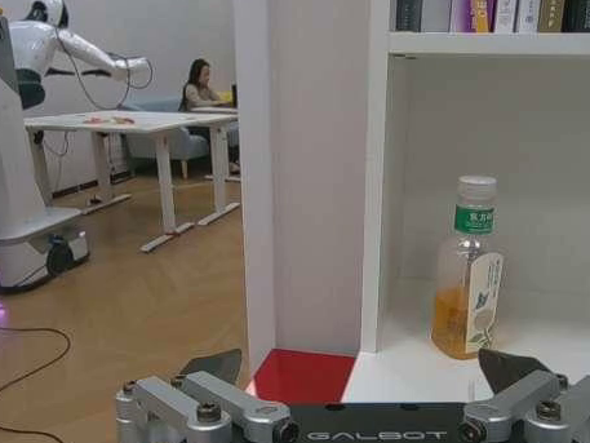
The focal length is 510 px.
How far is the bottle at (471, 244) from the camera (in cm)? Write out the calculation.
Real size ≈ 20.4 cm
Edge pixels: (461, 358), (478, 176)
Size in the image = sqrt((478 - 461)^2 + (358 - 176)^2) = 183 px
Depth = focal length * real size / size in the image = 510 * 20.4 / 183 = 56.9 cm
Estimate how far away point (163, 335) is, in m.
2.108
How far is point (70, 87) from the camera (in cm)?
412.6
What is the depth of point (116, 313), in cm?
227.7
